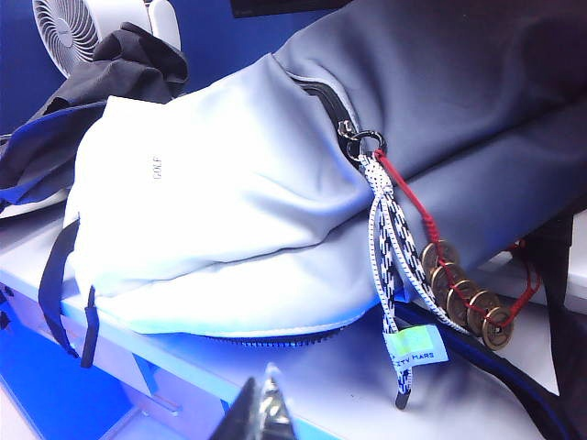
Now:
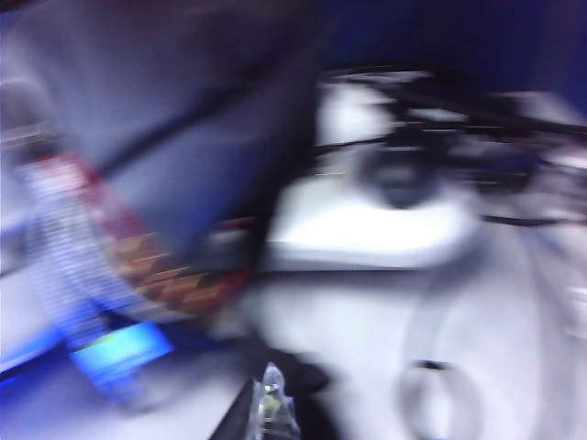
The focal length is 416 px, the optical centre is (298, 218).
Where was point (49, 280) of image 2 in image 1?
[367, 262]
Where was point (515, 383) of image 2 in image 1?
out of view
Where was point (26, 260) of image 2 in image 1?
[342, 239]
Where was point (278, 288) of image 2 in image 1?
[548, 324]
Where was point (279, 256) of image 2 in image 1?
[573, 292]
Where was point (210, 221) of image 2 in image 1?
[517, 239]
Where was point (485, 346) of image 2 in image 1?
out of view
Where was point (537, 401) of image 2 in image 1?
out of view
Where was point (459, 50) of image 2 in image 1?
out of view
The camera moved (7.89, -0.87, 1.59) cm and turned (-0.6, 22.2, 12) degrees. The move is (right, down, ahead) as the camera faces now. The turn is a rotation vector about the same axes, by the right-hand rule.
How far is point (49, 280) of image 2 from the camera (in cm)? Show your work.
Same point in image 1: (367, 262)
Lens distortion: small
Without the rotation = (367, 262) rotated by (0.6, -22.2, -12) degrees = (212, 260)
Disparity in x = 212 - 49 = 163 px
Pixels from centre = 212 - 298 = -86 px
Depth = (focal length * move right - pixels from centre * move ahead) / disparity = (416 * 7.89 - (-86) * 1.59) / 163 = (3282.24 - (-136.74)) / 163 = 3418.98 / 163 = 21.0 cm
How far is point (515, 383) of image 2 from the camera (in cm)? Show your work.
Same point in image 1: out of view, so can't triangulate
Depth by eye ≈ 24.1 cm
